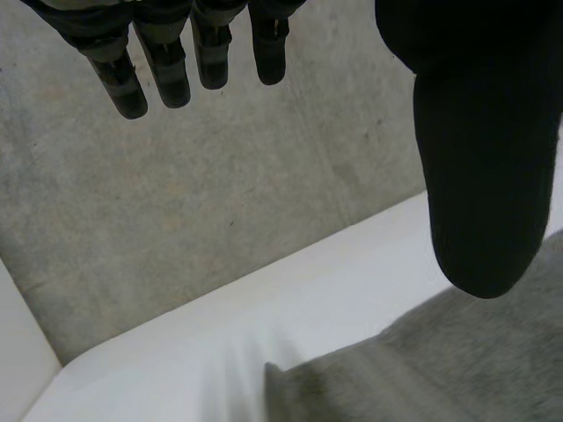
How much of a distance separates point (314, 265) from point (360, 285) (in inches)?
5.34

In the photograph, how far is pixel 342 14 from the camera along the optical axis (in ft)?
2.133

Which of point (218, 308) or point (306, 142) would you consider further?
point (306, 142)

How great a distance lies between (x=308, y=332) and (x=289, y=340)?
0.067ft

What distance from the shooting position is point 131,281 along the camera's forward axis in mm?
601

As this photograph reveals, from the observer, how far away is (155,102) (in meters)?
0.588

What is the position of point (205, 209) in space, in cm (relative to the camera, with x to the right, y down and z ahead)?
(-13.8, -0.8, 62.0)

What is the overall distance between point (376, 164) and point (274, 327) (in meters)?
0.423

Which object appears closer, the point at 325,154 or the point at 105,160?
the point at 105,160

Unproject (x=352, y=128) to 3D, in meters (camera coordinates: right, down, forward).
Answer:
(0.136, -0.166, 0.672)

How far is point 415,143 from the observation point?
2.320 ft

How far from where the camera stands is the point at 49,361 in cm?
54.1

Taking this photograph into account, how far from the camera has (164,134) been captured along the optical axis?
595mm

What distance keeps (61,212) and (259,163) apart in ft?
1.125

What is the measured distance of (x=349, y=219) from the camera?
0.684 meters

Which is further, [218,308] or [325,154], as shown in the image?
[325,154]

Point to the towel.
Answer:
(440, 369)

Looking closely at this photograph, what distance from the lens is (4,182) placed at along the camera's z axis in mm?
547
